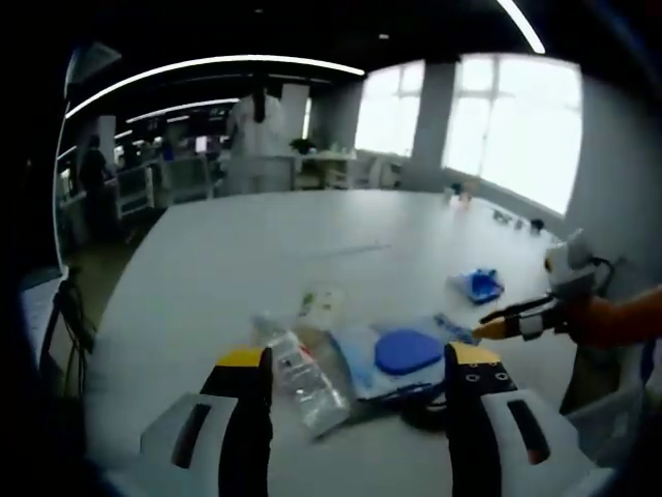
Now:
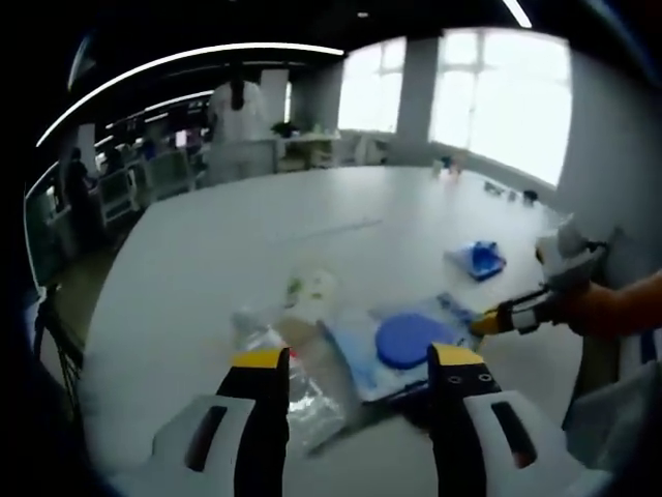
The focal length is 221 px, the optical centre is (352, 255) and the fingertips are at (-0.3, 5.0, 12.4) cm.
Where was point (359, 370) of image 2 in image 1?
[358, 373]
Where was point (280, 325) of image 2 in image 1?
[296, 329]
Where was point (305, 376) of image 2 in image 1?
[318, 371]
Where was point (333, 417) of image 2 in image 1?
[339, 408]
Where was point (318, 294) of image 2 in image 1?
[327, 305]
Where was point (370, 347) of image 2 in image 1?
[370, 355]
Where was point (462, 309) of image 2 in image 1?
[457, 326]
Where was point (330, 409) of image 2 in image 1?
[337, 401]
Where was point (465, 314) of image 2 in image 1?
[460, 330]
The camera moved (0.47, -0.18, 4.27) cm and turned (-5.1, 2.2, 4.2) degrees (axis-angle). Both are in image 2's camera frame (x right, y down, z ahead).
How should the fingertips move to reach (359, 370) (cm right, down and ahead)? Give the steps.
Same point in image 1: (358, 373)
Lens distortion: small
Without the rotation = (358, 373) rotated by (5.1, -2.2, -4.2) degrees = (357, 348)
Disparity in y = 348 − 370 = -22 px
Pixels from centre = 348 − 255 = 93 px
Depth = (focal length × move down − pixels from centre × move ahead) / disparity = (221 × (-0.18) − 93 × 4.27) / (-22) = (-39.78 − 397.11) / (-22) = -436.89 / (-22) = 19.9 cm
Right of the camera ≈ 0.7 cm
Down from the camera ≈ 11.5 cm
From the fingertips = (right, down, depth) − fingertips = (0.7, 11.5, 19.9) − (-0.3, 5.0, 12.4) = (1.0, 6.5, 7.5) cm
Is that point where the fingertips would close? no
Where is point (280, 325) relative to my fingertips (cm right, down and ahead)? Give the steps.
Same point in image 1: (296, 329)
Lens distortion: too large to triangulate
Depth by eye ≈ 22.2 cm
Right of the camera ≈ -7.8 cm
Down from the camera ≈ 7.6 cm
From the fingertips = (right, down, depth) − fingertips = (-7.8, 7.6, 22.2) − (-0.3, 5.0, 12.4) = (-7.5, 2.6, 9.8) cm
Is that point where the fingertips would close? no
